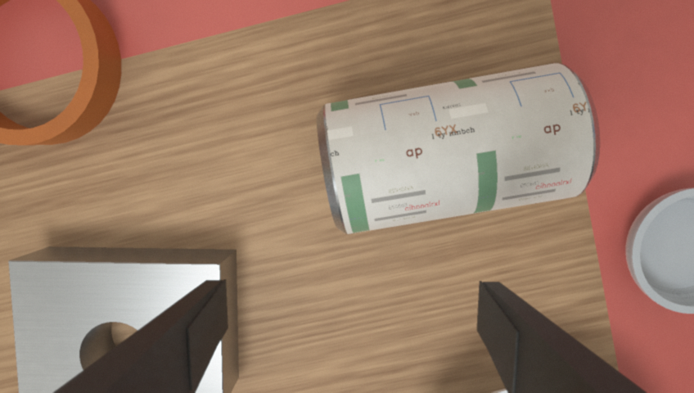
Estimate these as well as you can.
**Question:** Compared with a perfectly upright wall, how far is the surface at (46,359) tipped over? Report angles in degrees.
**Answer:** 90

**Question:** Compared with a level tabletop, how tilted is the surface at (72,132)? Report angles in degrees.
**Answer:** 90

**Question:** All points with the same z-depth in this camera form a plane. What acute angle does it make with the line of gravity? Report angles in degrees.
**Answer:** 83

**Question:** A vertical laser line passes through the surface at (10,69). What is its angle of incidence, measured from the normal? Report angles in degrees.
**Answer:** 0

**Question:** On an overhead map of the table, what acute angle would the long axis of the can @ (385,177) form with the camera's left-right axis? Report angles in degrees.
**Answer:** 10

